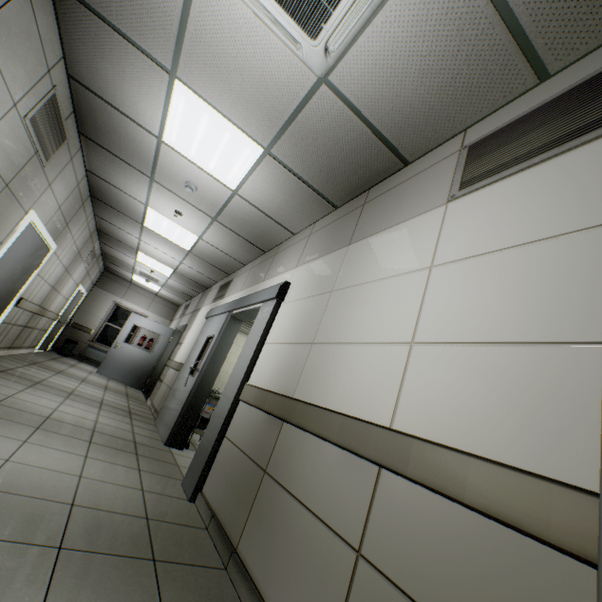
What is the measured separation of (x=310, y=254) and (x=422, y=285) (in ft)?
6.17

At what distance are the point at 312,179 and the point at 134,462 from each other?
11.6ft

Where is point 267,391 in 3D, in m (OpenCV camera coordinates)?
(-0.29, 0.79, 2.65)

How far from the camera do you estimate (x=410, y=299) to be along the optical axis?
1838mm

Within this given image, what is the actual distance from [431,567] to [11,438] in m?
3.34

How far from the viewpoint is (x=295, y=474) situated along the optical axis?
1.91 m

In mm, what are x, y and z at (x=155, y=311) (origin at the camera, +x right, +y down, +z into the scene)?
(-5939, 451, 12391)

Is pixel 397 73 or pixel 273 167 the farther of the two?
pixel 273 167

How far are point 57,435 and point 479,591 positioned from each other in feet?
12.3

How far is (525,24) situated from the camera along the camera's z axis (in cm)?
162

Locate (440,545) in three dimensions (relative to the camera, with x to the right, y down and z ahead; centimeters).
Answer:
(51, 89, 110)

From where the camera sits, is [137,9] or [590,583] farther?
[137,9]

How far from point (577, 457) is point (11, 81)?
4.34 metres

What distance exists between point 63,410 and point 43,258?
2868 mm

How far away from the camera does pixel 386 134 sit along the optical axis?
247cm

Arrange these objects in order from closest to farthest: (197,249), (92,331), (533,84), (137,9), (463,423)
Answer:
(463,423) < (533,84) < (137,9) < (197,249) < (92,331)

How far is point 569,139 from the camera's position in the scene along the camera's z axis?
4.86 feet

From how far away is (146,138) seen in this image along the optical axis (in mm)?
3615

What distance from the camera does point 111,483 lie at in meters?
2.52

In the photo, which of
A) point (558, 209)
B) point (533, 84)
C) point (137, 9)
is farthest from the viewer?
point (137, 9)

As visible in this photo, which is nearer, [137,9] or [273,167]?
[137,9]

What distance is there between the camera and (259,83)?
2.47m

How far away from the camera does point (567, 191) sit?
53.8 inches
